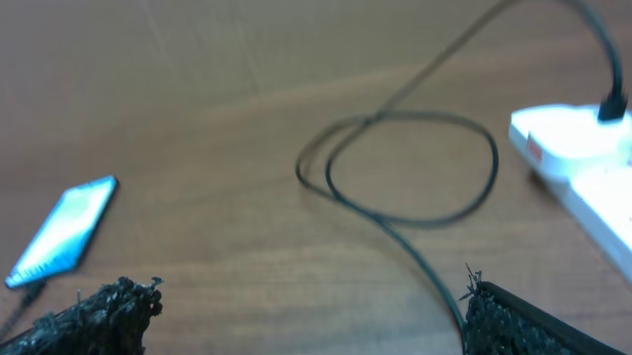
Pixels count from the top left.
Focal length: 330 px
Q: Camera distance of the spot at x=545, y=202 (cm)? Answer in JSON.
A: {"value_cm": 27.2}
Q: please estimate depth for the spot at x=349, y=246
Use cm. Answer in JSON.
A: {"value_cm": 28.1}
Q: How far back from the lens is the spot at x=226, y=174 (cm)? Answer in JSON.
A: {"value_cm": 40.8}
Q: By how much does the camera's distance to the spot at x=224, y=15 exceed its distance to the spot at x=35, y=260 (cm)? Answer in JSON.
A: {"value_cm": 17.7}
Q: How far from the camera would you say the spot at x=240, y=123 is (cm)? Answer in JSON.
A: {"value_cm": 51.1}
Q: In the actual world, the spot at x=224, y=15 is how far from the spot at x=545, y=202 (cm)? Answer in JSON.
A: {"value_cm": 50.1}
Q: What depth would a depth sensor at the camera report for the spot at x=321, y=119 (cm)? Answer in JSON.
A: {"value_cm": 46.5}
